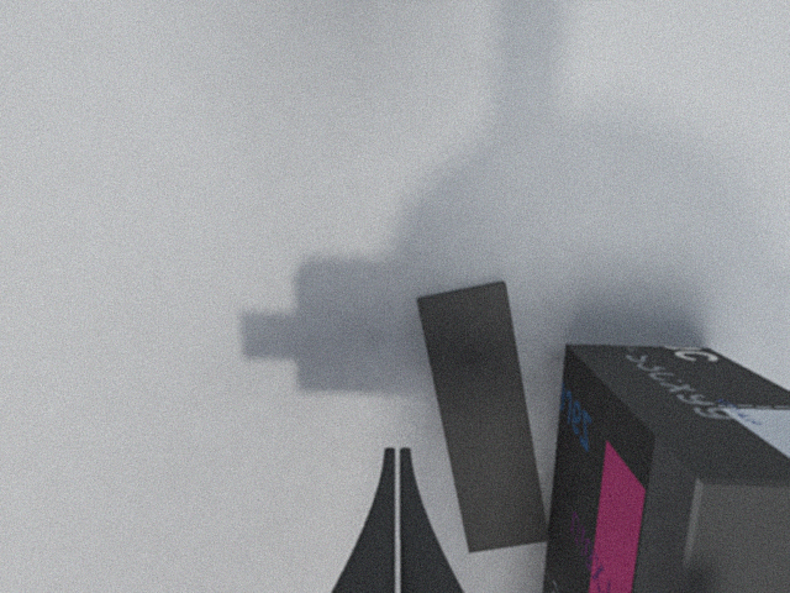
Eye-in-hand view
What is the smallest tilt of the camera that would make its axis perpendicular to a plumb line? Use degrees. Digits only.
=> 78
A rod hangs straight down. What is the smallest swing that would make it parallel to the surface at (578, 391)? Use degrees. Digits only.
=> 0
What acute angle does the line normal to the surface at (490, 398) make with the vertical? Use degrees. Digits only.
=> 0
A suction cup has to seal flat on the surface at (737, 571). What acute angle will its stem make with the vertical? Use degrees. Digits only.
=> 0
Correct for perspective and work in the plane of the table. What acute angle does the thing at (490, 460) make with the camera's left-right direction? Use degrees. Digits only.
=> 78
